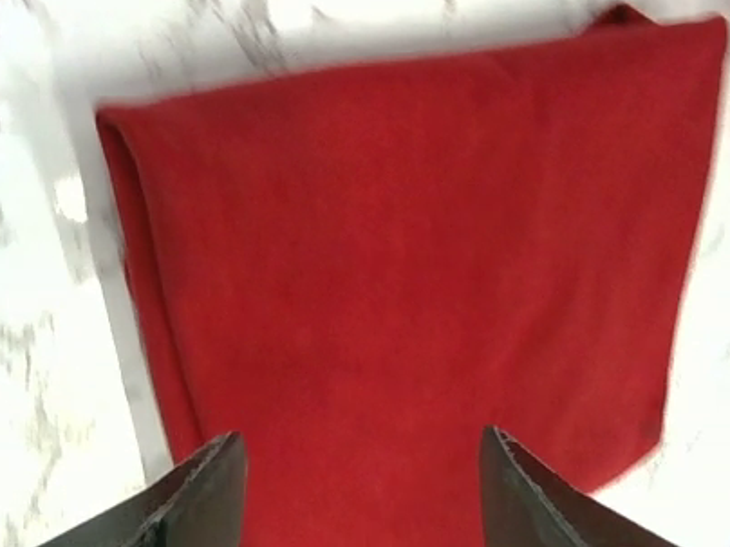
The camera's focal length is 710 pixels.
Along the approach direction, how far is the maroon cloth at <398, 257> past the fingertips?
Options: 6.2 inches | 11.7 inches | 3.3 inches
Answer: 3.3 inches
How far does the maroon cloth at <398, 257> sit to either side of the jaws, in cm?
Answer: 1.2 centimetres to the right.
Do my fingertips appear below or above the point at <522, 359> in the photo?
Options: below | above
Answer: below
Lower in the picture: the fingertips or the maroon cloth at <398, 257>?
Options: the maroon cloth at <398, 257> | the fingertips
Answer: the fingertips
